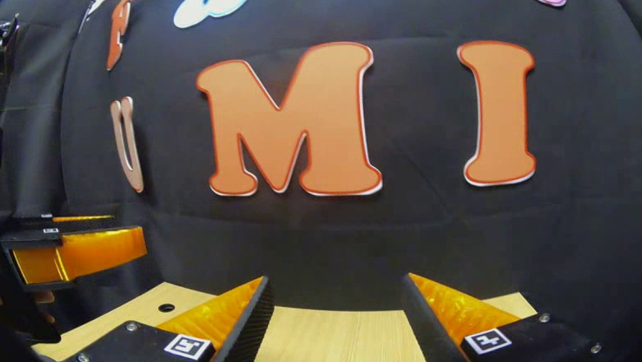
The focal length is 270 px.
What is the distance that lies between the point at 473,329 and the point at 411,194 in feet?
1.28

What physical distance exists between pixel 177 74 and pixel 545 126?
829 millimetres

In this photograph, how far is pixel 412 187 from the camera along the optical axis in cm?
44.9

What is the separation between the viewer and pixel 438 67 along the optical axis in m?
0.39

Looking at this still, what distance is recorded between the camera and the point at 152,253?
2.193 feet

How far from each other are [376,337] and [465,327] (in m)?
0.50

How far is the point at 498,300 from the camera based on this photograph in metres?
0.49

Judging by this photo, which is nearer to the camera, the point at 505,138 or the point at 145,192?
the point at 505,138

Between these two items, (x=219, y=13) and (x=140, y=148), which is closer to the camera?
(x=219, y=13)

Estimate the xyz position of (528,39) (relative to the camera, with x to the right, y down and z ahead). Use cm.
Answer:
(42.3, -32.0, 33.2)

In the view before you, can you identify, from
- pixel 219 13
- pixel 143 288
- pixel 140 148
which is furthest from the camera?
pixel 143 288

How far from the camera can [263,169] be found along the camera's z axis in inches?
19.58

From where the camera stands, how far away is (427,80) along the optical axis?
1.303ft

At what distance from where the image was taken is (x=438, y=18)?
37.0 cm

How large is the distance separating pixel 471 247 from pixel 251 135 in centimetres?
50.6

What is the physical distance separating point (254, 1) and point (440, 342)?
2.188 feet

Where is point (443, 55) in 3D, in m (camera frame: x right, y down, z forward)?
(0.218, -0.250, 0.382)

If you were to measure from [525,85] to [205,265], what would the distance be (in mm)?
875

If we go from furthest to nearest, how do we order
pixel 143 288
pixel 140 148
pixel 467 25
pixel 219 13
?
pixel 143 288, pixel 140 148, pixel 219 13, pixel 467 25

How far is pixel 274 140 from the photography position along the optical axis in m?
0.47

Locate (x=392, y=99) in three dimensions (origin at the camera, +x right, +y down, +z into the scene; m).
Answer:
(0.122, -0.155, 0.416)

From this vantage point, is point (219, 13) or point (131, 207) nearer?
point (219, 13)

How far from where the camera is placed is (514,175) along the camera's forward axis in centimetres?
39.9
